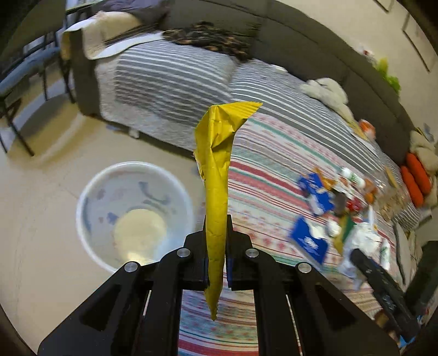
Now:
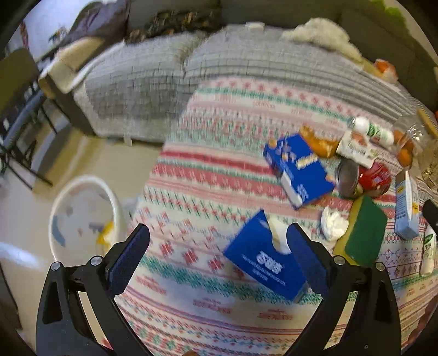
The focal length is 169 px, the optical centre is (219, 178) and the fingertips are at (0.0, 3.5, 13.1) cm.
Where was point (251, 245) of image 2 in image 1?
[301, 233]
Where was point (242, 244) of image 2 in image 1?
[297, 232]
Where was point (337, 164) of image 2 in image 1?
[331, 195]
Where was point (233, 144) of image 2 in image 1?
[279, 170]
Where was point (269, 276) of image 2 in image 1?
[311, 250]
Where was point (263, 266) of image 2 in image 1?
[308, 245]
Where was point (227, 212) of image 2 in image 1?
[283, 214]
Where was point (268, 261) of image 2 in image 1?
[310, 242]
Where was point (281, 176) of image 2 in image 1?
[308, 197]
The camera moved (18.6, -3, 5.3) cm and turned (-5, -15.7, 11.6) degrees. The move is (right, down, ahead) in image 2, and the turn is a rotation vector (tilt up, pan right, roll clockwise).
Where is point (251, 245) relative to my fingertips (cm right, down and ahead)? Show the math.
In image 1: (301, 233)
Lens distortion: too large to triangulate
Estimated depth ~ 15.5 cm
Right of the camera ~ 3.2 cm
Down from the camera ~ 6.5 cm
From the fingertips = (right, down, depth) - fingertips = (3.2, 6.5, 15.5) - (0.0, 3.5, 13.1) = (3.2, 3.0, 2.4) cm
Between the fingers? no
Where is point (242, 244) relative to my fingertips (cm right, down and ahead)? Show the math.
In image 1: (297, 232)
Lens distortion: too large to triangulate
Estimated depth ~ 15.7 cm
Right of the camera ~ 2.3 cm
Down from the camera ~ 6.5 cm
From the fingertips = (right, down, depth) - fingertips = (2.3, 6.5, 15.7) - (0.0, 3.5, 13.1) = (2.3, 3.0, 2.6) cm
Between the fingers? no
